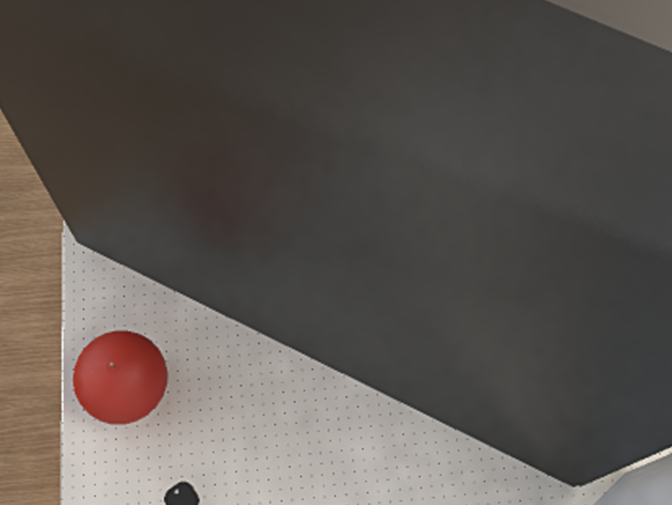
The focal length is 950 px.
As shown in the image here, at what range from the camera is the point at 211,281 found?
0.816 m

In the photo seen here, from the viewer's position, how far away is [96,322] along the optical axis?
0.893m

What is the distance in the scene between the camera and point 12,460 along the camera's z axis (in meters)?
1.688

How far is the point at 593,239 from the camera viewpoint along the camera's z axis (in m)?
0.443

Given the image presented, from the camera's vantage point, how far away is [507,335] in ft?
1.979

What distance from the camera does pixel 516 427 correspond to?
77.7cm

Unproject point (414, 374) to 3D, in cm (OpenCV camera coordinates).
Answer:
(6.4, 9.8, 77.8)

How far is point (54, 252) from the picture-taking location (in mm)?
1827

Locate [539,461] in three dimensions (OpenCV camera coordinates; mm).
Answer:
(176, 181, 838)

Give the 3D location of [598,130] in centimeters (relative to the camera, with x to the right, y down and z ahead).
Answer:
(10.0, -4.7, 36.5)

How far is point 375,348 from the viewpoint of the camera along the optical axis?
0.764 metres

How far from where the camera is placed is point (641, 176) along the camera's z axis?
1.243 feet
